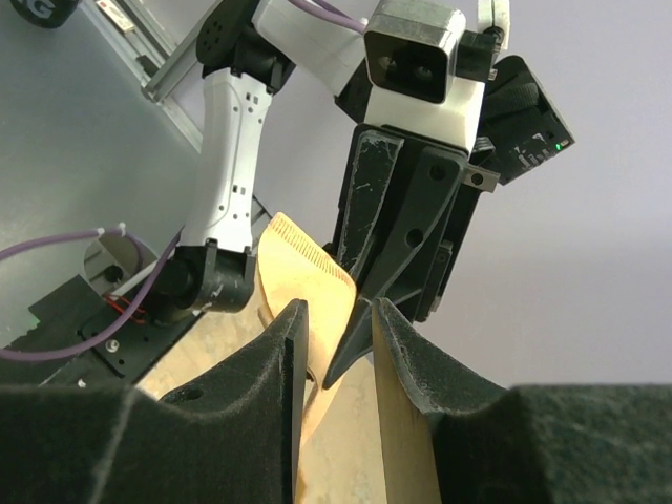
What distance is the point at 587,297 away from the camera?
27.17 inches

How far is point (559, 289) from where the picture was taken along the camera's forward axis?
2.295 feet

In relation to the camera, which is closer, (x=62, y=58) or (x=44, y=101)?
(x=44, y=101)

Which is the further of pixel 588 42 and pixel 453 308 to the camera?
pixel 453 308

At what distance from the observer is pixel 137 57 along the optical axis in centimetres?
74.1

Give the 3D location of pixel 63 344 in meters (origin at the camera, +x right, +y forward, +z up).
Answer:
(-0.274, 0.459, -0.094)

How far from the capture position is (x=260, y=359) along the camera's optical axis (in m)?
0.092

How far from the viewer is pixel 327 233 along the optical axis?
78.9 centimetres

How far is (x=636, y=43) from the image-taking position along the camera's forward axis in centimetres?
53.1

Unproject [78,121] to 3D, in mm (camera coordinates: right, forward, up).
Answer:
(-338, 602, 171)

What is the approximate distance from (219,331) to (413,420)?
590 millimetres

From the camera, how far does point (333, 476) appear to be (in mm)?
651

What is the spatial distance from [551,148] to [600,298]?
507 mm

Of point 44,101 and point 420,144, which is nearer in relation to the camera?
point 420,144

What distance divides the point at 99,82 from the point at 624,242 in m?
0.785

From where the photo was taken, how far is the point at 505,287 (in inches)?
28.59

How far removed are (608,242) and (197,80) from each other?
67.0 cm
